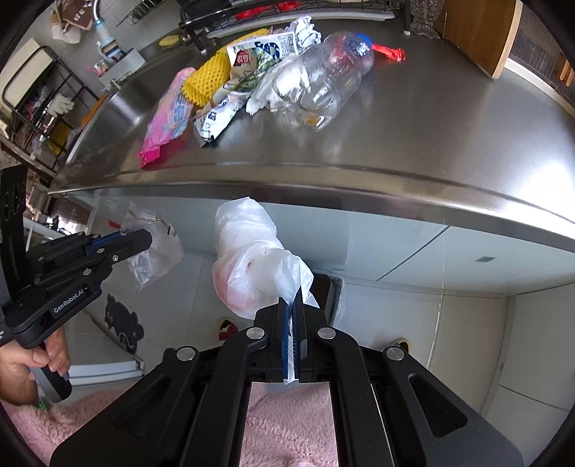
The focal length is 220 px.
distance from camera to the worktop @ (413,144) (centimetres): 15.1
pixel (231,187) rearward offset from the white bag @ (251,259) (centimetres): 6.8
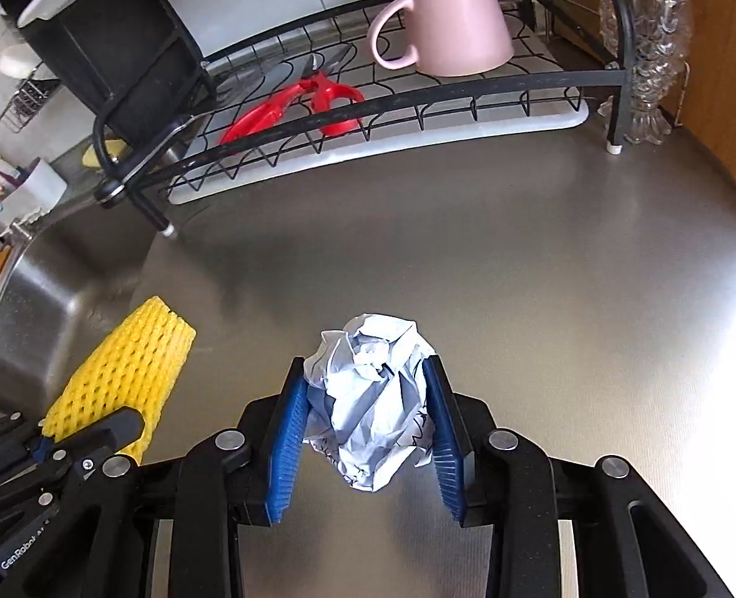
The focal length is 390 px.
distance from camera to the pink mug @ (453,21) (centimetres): 22.7
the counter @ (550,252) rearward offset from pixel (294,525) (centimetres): 3.6
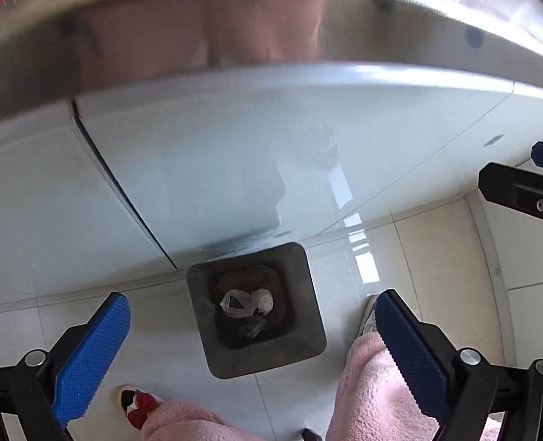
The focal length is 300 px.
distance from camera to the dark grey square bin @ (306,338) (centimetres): 49.3
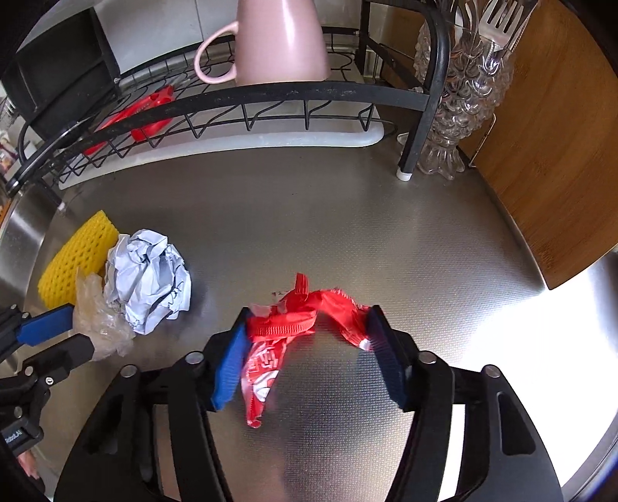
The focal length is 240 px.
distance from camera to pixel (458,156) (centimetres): 17.3
